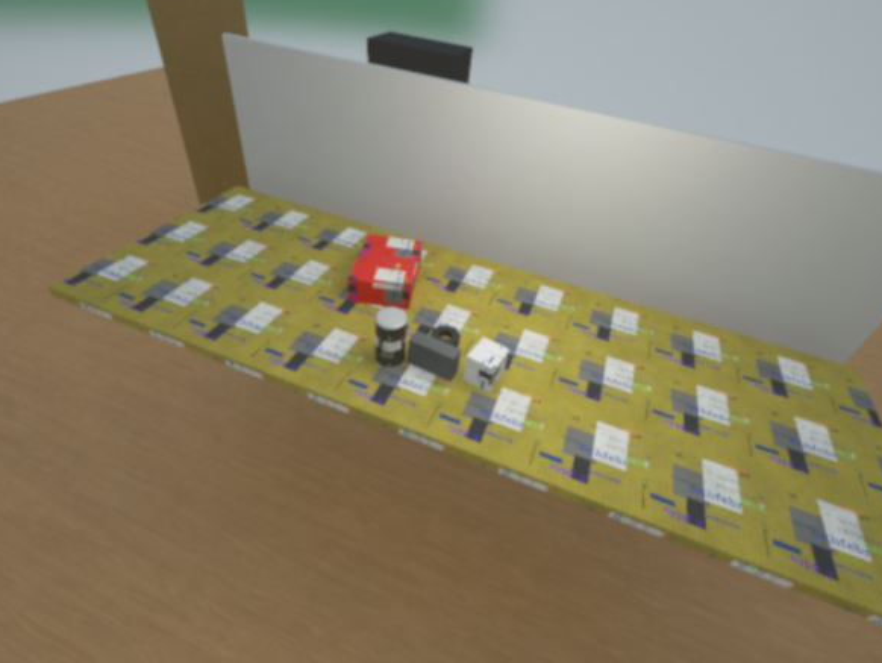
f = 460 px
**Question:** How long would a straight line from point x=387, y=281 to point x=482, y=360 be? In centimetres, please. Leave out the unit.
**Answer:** 32.6

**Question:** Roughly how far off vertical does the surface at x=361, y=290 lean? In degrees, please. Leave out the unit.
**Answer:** 0

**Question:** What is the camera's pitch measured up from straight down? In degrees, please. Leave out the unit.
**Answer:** 47

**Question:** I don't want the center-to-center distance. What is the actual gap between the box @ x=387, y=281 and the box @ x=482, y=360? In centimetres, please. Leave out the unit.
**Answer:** 22.8

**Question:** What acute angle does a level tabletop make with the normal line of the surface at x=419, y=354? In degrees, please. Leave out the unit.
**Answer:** 1

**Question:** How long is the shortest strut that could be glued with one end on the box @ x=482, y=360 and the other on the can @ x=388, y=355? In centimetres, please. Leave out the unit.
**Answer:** 13.6

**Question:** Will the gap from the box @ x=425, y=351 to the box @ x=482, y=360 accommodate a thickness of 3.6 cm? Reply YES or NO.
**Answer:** NO

